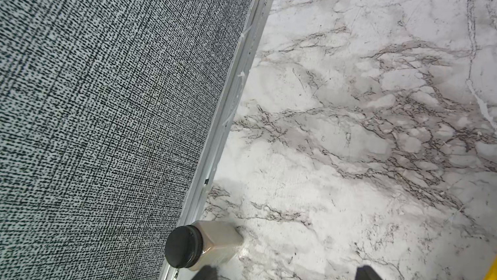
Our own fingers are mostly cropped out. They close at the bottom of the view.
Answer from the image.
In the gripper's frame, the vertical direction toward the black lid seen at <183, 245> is down.
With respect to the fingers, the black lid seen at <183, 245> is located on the left.
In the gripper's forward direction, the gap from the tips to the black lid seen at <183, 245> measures 11 cm.
